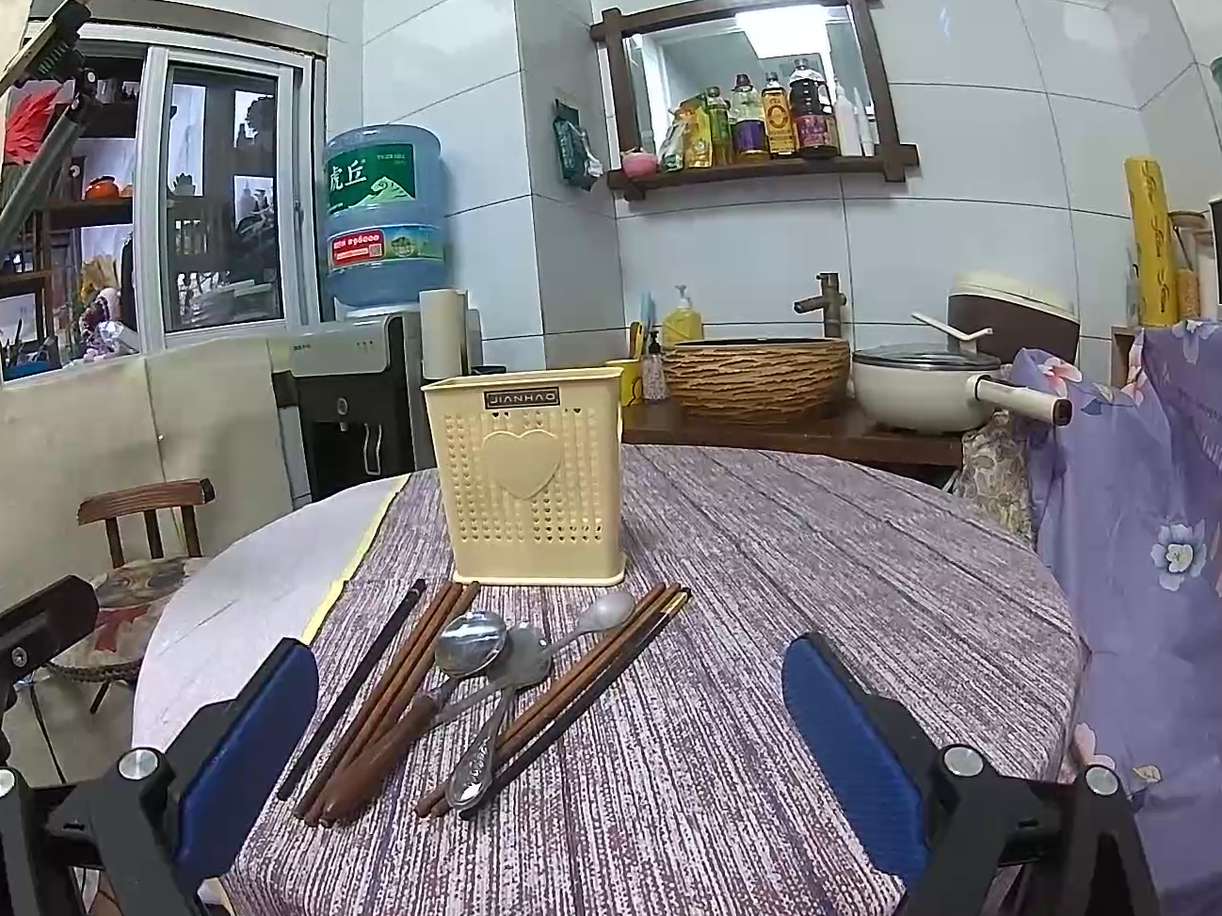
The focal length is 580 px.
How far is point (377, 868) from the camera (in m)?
0.18
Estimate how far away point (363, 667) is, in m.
0.33
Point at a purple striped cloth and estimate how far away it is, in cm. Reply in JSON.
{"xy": [668, 896], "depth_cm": 16.1}
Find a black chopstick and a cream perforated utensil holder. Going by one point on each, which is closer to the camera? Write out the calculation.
Black chopstick: pixel (648, 633), depth ~ 34.6 cm
Cream perforated utensil holder: pixel (527, 446), depth ~ 40.4 cm
Depths: 34.6 < 40.4
Answer: black chopstick
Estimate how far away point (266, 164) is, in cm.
112.6
